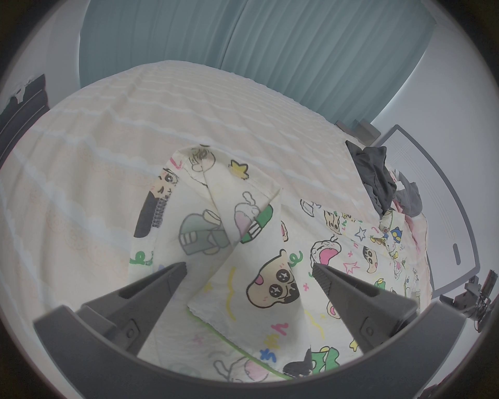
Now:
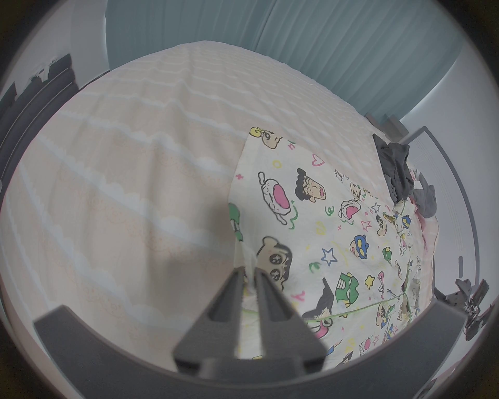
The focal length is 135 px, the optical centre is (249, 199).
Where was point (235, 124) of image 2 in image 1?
[150, 156]
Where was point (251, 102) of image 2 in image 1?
[187, 122]
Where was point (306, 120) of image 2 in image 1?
[262, 135]
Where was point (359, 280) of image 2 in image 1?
[340, 348]
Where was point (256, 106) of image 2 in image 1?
[192, 126]
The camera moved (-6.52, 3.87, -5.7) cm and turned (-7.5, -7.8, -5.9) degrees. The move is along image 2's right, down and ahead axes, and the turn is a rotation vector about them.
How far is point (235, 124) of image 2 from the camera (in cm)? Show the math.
Same point in image 1: (150, 156)
Lens distortion: too large to triangulate
Depth by eye: about 19.0 cm
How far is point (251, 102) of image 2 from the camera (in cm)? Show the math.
Same point in image 1: (187, 122)
Lens distortion: too large to triangulate
Depth by eye: about 23.7 cm
